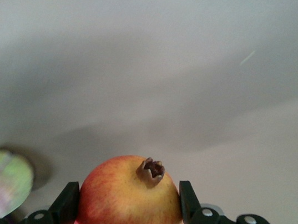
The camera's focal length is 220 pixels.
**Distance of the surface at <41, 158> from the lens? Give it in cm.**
27.7 cm

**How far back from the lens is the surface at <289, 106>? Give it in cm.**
26.5 cm

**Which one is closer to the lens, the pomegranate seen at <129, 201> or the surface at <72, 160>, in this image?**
The pomegranate seen at <129, 201>

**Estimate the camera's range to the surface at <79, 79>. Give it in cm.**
24.1 cm

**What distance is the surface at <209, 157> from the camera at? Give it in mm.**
291 mm

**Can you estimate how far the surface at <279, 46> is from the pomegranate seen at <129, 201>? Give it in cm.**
22.7 cm

